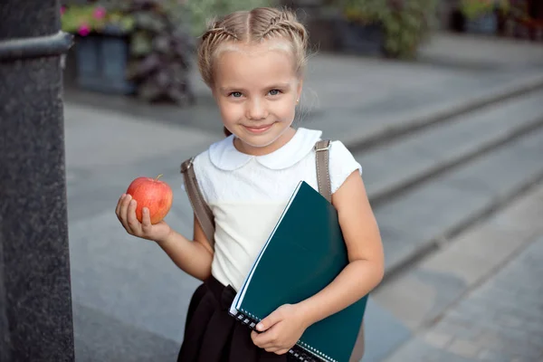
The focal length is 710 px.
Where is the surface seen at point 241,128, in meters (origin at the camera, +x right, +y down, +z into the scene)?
(-0.07, -0.12, 1.61)

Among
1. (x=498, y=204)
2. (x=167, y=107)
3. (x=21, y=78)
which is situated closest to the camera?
(x=21, y=78)

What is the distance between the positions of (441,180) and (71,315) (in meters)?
4.43

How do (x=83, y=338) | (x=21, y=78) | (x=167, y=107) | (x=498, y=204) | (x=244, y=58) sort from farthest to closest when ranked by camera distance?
(x=167, y=107) > (x=498, y=204) > (x=83, y=338) > (x=244, y=58) > (x=21, y=78)

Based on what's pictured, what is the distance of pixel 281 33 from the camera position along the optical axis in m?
1.57

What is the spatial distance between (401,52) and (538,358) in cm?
716

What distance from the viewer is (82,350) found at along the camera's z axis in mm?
2320

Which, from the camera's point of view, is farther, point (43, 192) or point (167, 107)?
point (167, 107)

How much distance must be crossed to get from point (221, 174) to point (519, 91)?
699cm

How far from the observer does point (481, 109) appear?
7.22 m

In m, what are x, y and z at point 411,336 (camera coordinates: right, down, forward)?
(0.65, 0.72, 3.30)

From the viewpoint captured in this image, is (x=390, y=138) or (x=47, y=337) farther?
(x=390, y=138)

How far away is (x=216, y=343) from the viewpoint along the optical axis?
1.72 metres

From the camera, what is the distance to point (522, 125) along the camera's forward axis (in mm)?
7031

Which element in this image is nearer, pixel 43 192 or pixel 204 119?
pixel 43 192

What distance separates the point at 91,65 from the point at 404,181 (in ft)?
11.4

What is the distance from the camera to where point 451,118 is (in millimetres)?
6688

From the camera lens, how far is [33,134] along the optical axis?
1207 millimetres

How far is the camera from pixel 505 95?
25.1ft

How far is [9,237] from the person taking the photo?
3.89 ft

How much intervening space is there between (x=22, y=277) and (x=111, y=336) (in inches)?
51.8

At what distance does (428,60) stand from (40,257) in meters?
9.14

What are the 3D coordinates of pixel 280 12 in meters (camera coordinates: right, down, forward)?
(0.02, -0.39, 1.64)
